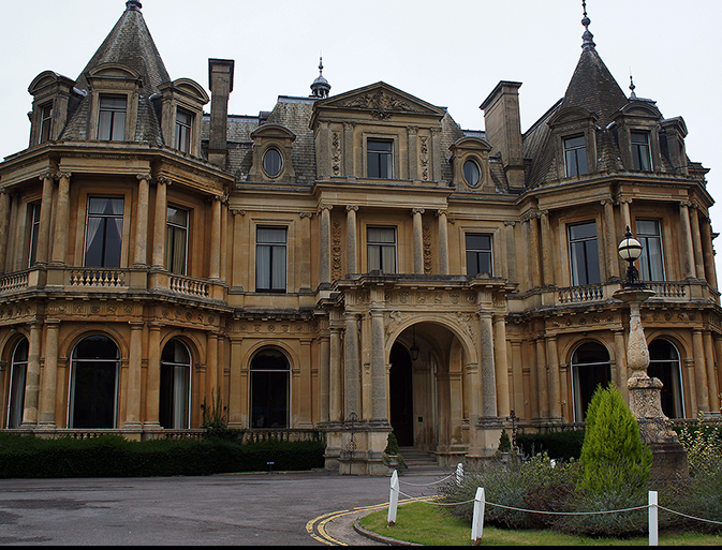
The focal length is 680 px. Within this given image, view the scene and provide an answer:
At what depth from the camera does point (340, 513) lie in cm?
1291

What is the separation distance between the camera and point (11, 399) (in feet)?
84.4

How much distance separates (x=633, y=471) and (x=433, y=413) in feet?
58.9

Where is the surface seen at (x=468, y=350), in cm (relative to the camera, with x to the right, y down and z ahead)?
(382, 268, 2408)

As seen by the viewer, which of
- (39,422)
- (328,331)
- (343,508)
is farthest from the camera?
(328,331)

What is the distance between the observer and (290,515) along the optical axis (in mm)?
12531

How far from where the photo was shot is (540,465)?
1199cm

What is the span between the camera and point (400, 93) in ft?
99.7

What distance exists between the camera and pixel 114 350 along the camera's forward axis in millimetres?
25061

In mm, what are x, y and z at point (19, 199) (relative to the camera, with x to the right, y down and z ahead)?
(-14049, -3090, 27844)

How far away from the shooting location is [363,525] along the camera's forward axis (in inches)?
432

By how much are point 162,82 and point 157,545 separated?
24138mm

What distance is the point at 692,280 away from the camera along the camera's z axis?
95.2 feet

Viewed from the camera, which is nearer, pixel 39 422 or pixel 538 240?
pixel 39 422

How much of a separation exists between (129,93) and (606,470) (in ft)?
75.3

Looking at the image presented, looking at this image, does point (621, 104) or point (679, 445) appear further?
point (621, 104)

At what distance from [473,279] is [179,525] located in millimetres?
15340

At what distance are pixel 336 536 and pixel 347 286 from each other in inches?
557

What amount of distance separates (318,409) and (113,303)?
946 centimetres

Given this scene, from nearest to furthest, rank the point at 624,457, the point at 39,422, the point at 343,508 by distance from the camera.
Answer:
the point at 624,457 → the point at 343,508 → the point at 39,422

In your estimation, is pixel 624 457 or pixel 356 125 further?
pixel 356 125

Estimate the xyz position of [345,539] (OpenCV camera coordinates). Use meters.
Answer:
(-0.22, 3.90, 9.89)

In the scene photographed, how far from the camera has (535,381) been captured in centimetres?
3033
